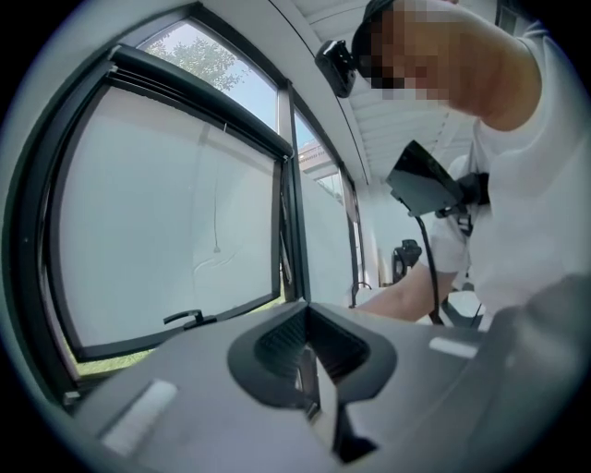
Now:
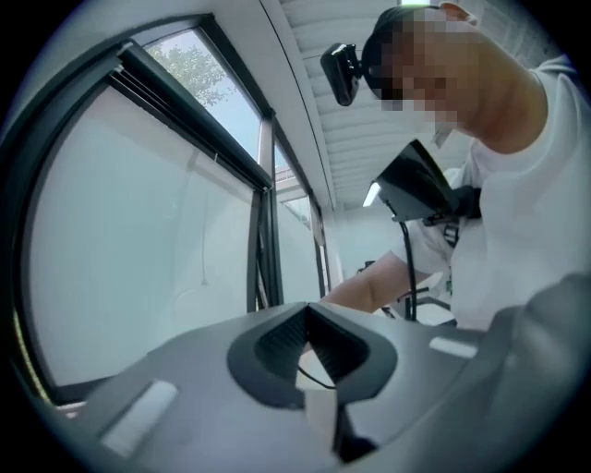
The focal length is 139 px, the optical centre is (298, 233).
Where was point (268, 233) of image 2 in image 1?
[290, 203]
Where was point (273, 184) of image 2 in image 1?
[294, 152]
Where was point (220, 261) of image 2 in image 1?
[240, 233]
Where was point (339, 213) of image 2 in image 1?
[374, 187]
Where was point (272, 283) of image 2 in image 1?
[296, 256]
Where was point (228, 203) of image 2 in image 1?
[245, 174]
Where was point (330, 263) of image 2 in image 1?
[364, 241]
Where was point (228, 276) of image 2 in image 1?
[249, 248]
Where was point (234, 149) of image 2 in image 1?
[246, 118]
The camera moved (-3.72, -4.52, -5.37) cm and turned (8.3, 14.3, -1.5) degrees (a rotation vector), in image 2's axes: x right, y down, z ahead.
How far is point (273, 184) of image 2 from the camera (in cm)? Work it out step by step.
In image 1: (294, 152)
Lens distortion: too large to triangulate
Depth ≈ 71.9 cm
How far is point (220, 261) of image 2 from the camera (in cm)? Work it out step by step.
In image 1: (240, 233)
Lens distortion: too large to triangulate
Depth ≈ 45.6 cm
